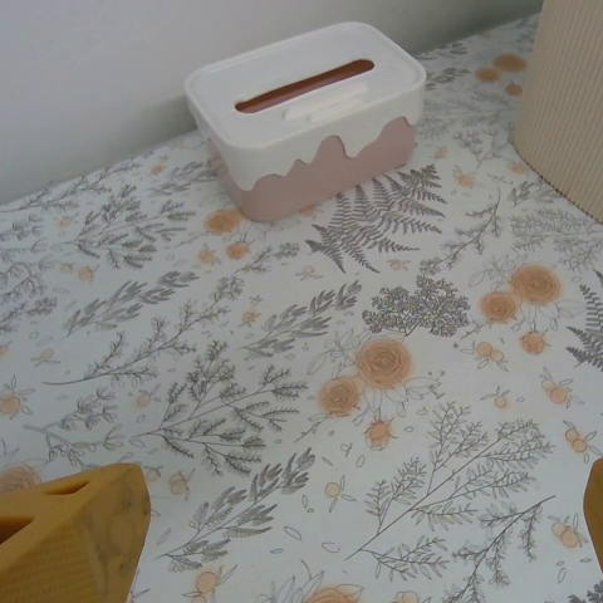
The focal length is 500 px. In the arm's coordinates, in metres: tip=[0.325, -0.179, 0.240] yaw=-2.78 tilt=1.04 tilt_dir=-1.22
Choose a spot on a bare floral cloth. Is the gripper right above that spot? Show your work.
Bare floral cloth: pixel (366, 392)
Going straight down, the gripper lands at: (365, 588)
Error right in the picture ~ 0.002 m
Error up in the picture ~ 0.123 m
Picture right, in the arm's axes = (cos(yaw), sin(yaw)) = (cos(-2.78), sin(-2.78)) = (-0.935, -0.354)
Picture up, in the arm's axes = (-sin(yaw), cos(yaw)) = (0.354, -0.935)
Move = error right * picture right + error up * picture up = 0.002 * (-0.935, -0.354) + 0.123 * (0.354, -0.935) = (0.042, -0.116) m
New position = tip + move = (0.325, -0.179) + (0.042, -0.116) = (0.367, -0.295) m
Distance to move = sqrt(0.042**2 + (-0.116)**2) = 0.123 m
Lined up (within 0.02 m)? 0.123 >= 0.02, so no
